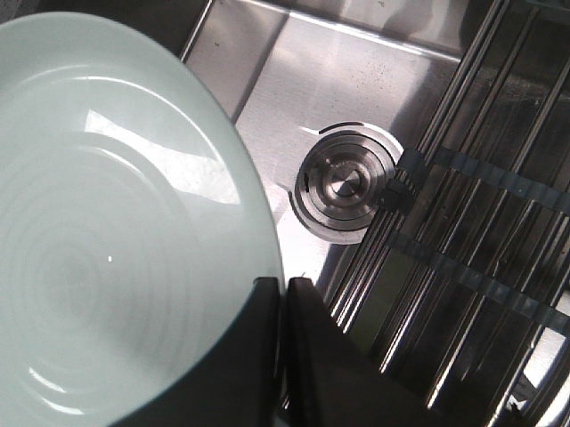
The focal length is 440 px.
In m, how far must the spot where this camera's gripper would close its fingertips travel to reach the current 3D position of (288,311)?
0.021

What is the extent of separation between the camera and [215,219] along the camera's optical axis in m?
0.151

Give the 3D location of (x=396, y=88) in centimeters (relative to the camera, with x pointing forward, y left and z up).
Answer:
(49.0, -12.4, 12.6)

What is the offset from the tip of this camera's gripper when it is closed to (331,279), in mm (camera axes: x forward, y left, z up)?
(365, -51, -58)

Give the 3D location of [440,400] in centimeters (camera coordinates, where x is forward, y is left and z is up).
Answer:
(30.4, -10.7, -13.8)

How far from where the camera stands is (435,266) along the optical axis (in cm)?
29.4

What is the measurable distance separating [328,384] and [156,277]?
10.7cm

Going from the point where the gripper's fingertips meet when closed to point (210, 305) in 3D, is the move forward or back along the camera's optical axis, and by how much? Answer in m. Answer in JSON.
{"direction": "forward", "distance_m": 0.031}

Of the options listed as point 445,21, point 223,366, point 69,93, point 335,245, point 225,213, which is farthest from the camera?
point 335,245

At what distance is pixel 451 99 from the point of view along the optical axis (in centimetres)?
29.2

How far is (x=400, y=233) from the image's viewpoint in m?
0.292

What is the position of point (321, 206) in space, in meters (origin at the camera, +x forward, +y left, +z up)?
(0.503, -0.042, -0.007)

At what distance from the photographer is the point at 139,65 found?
0.465 ft

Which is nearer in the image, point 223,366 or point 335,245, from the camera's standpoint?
point 223,366

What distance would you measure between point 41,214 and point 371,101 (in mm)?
398

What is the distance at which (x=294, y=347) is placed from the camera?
0.090 metres

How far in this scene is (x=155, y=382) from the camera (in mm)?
157

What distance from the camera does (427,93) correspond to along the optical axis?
0.475 metres

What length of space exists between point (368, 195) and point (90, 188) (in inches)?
14.05

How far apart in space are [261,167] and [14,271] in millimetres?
377

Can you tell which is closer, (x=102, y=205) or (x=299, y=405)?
(x=299, y=405)

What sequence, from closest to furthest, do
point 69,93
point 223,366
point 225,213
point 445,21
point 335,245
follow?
point 223,366, point 225,213, point 69,93, point 445,21, point 335,245

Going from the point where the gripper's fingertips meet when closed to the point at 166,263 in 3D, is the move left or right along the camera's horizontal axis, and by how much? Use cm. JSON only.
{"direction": "left", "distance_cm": 4.3}

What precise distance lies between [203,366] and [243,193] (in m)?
0.065

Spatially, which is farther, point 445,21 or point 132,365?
point 445,21

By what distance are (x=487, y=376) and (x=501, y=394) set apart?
0.014 m

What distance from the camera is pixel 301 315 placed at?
0.093 m
